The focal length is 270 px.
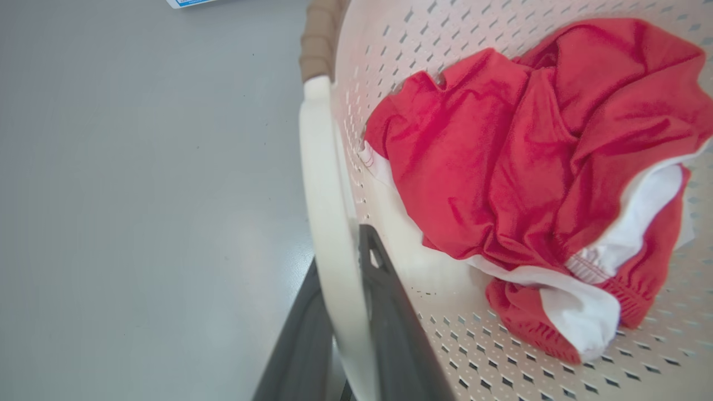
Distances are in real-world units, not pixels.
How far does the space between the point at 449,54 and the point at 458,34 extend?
1.9 centimetres

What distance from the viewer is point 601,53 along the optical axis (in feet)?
0.56

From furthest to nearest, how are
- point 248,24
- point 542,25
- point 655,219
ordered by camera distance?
point 248,24, point 542,25, point 655,219

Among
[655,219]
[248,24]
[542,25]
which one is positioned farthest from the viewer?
[248,24]

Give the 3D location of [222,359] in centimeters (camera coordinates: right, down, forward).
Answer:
(-11.7, 14.7, 23.9)

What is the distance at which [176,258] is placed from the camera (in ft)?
0.77

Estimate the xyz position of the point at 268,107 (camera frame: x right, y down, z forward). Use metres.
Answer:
(-0.073, -0.071, 0.231)

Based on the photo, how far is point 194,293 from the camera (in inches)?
9.29

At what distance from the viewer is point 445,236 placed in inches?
8.43

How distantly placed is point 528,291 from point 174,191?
10.66 inches

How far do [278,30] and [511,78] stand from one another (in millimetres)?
186

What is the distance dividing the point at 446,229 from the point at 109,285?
289 mm

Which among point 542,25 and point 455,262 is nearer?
point 542,25

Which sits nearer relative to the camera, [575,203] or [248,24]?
[575,203]

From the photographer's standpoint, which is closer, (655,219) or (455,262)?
(655,219)

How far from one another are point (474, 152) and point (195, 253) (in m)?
0.24

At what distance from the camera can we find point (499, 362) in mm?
168

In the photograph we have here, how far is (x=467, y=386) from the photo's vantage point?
0.16 meters

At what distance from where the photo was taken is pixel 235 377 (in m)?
0.24

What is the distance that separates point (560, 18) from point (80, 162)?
0.38 m

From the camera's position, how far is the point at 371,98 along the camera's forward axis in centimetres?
18.5

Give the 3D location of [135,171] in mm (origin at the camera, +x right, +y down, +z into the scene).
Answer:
(-185, -17, 229)

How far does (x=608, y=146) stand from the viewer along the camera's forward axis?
159 millimetres
